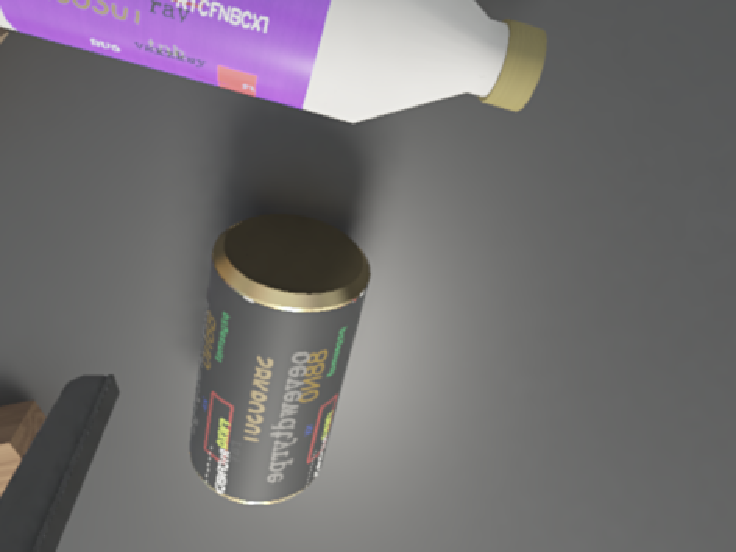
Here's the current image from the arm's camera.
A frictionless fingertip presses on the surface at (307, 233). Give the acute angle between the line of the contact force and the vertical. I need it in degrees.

90

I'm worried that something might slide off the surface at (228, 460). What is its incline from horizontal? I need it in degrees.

21

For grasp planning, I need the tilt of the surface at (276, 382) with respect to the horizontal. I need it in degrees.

4

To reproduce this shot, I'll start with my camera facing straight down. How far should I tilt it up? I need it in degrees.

35

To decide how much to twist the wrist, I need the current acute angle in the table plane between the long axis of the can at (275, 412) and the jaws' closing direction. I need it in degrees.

77

